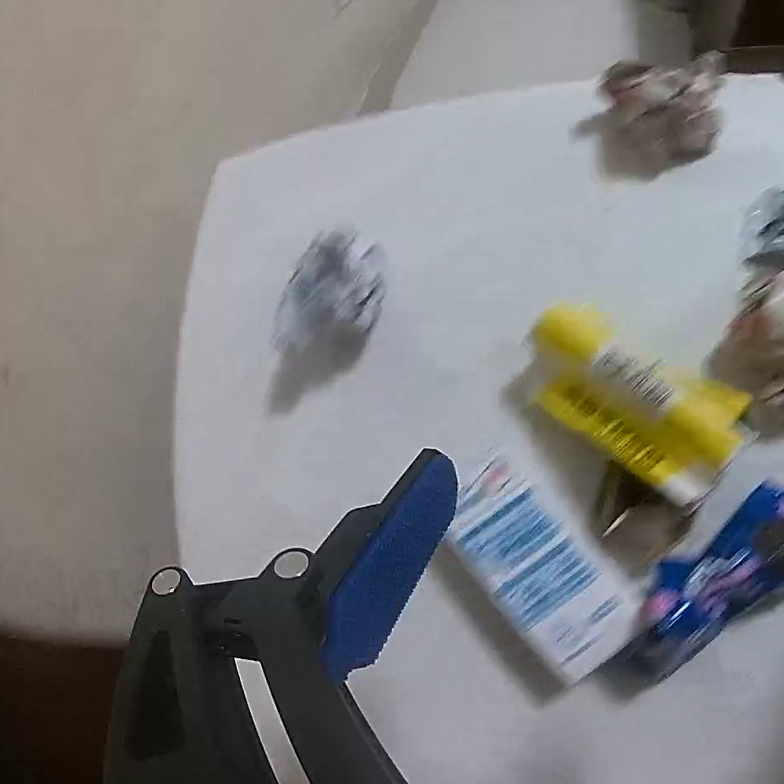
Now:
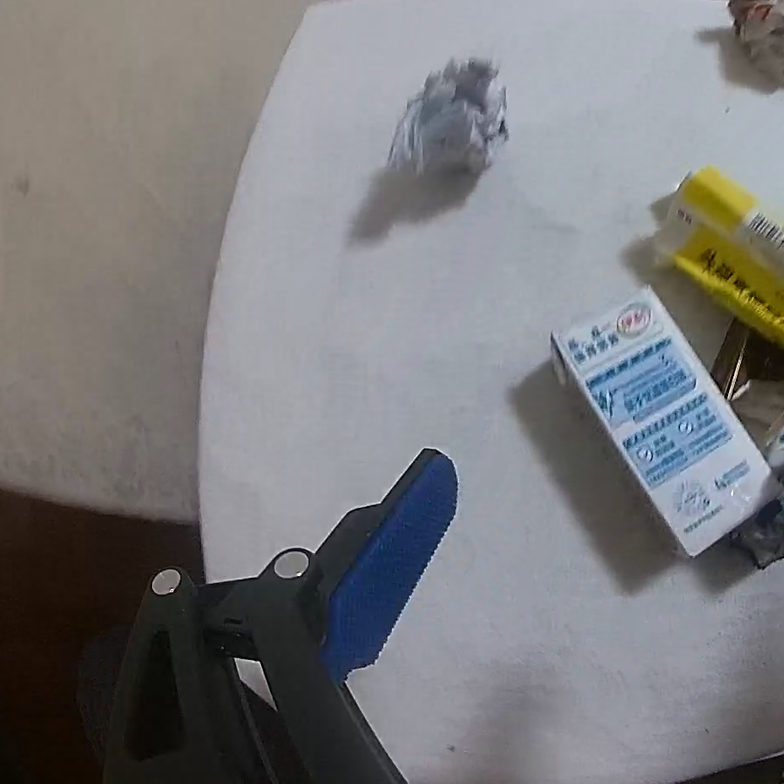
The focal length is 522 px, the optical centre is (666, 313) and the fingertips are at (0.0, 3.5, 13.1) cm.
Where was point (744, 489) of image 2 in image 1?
[613, 624]
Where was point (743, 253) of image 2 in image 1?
[600, 389]
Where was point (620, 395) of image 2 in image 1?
[491, 546]
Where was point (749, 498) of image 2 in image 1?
[618, 632]
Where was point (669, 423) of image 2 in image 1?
[538, 569]
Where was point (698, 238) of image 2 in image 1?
[560, 376]
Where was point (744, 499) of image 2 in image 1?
[613, 634]
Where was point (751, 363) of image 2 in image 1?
[629, 490]
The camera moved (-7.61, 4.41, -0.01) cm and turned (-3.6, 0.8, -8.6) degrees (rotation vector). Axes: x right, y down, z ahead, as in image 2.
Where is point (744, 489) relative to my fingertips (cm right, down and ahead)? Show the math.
Match in image 1: (613, 624)
Lens distortion: too large to triangulate
Depth by eye ≈ 20.6 cm
Right of the camera ≈ 3.2 cm
Down from the camera ≈ 7.3 cm
From the fingertips = (right, down, depth) - fingertips = (3.2, 7.3, 20.6) - (0.0, 3.5, 13.1) = (3.2, 3.8, 7.5) cm
Would the fingertips close on that exact spot? no
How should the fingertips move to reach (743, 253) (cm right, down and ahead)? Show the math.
Match in image 1: (600, 389)
Lens distortion: small
Corrected for the turn = (600, 389) rotated by (3.6, -0.8, 8.6) degrees = (585, 345)
Disparity in x = 585 - 743 = -158 px
Pixels from centre = 585 - 666 = -81 px
Depth = (focal length * move right - pixels from centre * move ahead) / disparity = (522 * (-7.61) - (-81) * (-0.01)) / (-158) = (-3972.42 - 0.81) / (-158) = -3973.23 / (-158) = 25.1 cm
Right of the camera = (x - centre x) * depth / focal length = (743 - 666) * 25.1 / 522 = 3.7 cm
Down from the camera = (y - centre y) * depth / focal length = (253 - 313) * 25.1 / 522 = -2.9 cm
From the fingertips = (right, down, depth) - fingertips = (3.7, -2.9, 25.1) - (0.0, 3.5, 13.1) = (3.7, -6.4, 12.0) cm
Would the fingertips close on that exact spot? no
